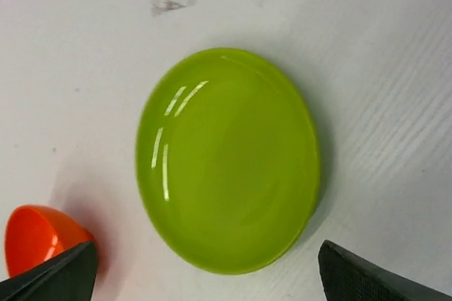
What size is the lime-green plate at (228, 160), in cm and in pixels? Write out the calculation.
Real span ≈ 14.6 cm
Opposite edges: (228, 48), (228, 274)
Apparent span = 274 - 48 = 226 px
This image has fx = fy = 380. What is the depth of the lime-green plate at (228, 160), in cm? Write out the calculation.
Depth = focal length × real span / apparent span = 380 × 14.6 / 226 = 24.5 cm
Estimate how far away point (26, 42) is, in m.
0.405
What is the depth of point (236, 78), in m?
0.242
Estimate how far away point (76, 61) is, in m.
0.356
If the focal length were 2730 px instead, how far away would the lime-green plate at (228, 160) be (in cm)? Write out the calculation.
Depth = focal length × real span / apparent span = 2730 × 14.6 / 226 = 176.4 cm
